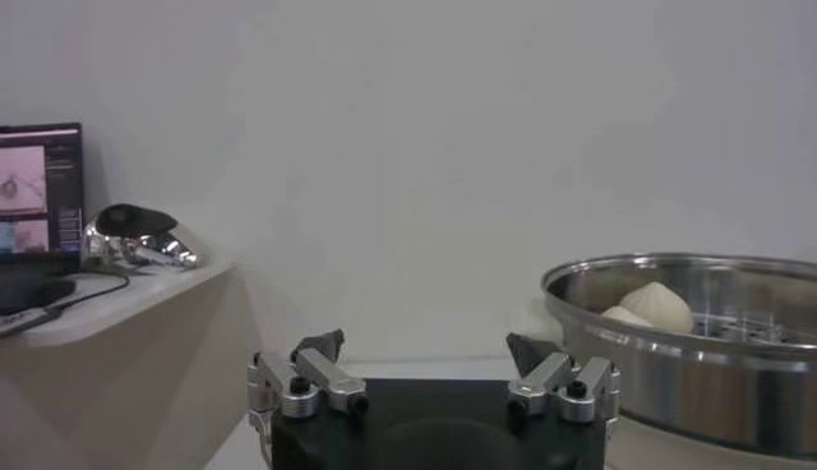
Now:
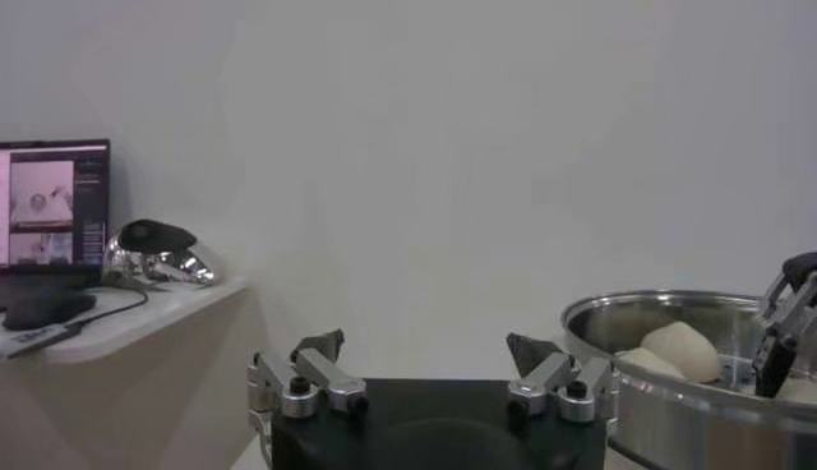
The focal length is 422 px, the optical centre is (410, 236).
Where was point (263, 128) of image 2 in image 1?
[240, 107]
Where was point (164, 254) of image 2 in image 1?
[144, 238]
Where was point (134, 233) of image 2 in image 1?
[112, 217]
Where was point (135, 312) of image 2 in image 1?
[117, 295]
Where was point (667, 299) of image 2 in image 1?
[642, 262]
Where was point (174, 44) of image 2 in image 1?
[143, 21]
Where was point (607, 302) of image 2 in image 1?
[585, 266]
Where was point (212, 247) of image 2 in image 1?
[193, 229]
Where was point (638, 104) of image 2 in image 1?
[615, 73]
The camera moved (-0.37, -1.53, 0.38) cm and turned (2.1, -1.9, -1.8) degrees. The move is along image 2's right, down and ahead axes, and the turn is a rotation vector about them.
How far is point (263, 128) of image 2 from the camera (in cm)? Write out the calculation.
Match in image 1: (240, 107)
Lens distortion: small
With the camera's turn undone = (240, 107) rotated by (-2.1, 1.9, 1.8) degrees = (262, 120)
Disparity in y = 120 - 128 = -8 px, too small to triangulate
Depth by eye ~ 74.6 cm
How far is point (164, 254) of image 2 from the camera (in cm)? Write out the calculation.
Match in image 1: (144, 238)
Lens distortion: small
With the camera's turn undone = (144, 238) rotated by (-2.1, 1.9, 1.8) degrees = (163, 245)
Disparity in y = 245 - 254 = -9 px, too small to triangulate
Depth by eye ~ 69.7 cm
